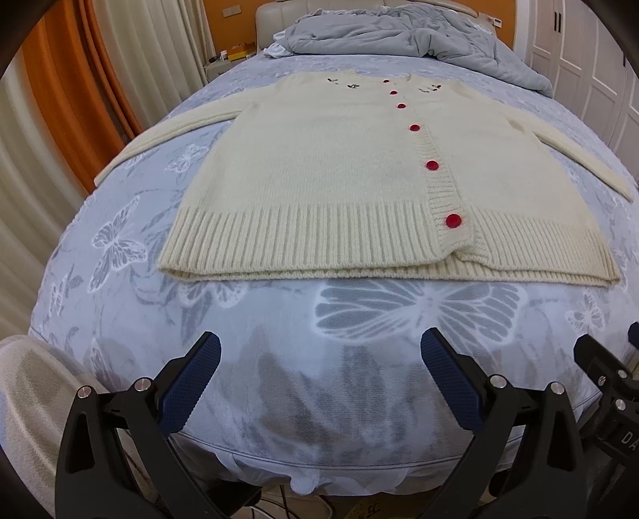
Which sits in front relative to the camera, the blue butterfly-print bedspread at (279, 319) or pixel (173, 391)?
Pixel (173, 391)
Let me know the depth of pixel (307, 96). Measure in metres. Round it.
0.37 metres
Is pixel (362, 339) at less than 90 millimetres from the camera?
No
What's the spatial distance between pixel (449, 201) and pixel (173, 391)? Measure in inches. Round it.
8 inches
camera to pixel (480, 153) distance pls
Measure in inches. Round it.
9 inches
